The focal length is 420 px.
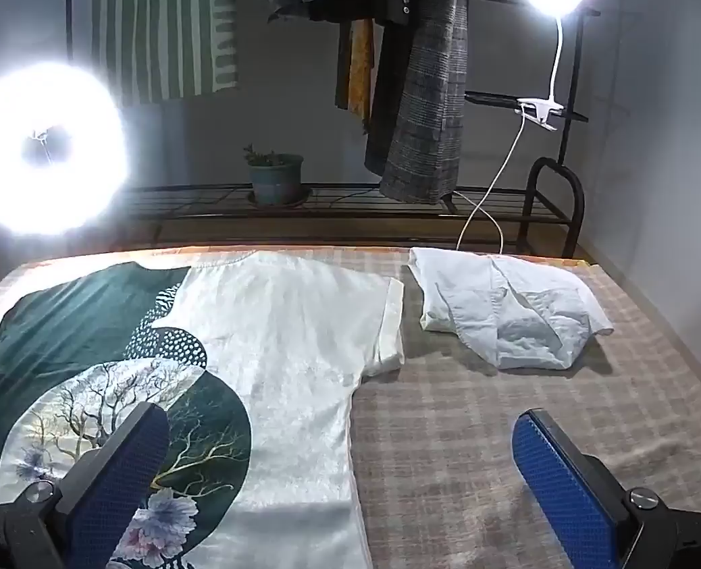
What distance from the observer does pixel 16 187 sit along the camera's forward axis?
54.2 centimetres

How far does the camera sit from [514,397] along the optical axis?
40.8 centimetres

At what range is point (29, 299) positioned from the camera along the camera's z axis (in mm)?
509

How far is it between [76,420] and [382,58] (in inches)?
37.13

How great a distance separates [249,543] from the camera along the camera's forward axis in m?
0.27

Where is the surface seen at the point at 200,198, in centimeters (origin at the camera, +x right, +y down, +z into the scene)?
(-47.1, -27.0, 123.3)

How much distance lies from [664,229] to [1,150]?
1639 mm

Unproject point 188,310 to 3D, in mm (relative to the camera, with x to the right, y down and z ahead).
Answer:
(-215, 34, 526)

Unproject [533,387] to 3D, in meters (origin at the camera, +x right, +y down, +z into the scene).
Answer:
(0.203, 0.113, 0.420)

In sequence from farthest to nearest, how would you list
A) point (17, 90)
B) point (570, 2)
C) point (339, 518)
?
point (570, 2) > point (17, 90) > point (339, 518)

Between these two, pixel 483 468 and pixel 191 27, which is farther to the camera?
pixel 191 27

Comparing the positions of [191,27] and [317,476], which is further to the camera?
[191,27]

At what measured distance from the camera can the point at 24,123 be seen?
0.50 m

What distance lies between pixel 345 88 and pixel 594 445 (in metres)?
0.92

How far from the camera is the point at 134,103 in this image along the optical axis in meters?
0.90

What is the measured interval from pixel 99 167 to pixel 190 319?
1.294ft

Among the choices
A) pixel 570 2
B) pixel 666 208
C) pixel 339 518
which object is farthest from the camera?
pixel 666 208

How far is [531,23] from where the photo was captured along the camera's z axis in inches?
45.93

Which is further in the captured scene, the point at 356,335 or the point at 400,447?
the point at 356,335

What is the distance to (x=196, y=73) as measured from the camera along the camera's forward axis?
0.88 metres

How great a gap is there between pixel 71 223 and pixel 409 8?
0.77 meters

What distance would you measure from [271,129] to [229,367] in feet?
3.99

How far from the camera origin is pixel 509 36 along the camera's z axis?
1202 millimetres
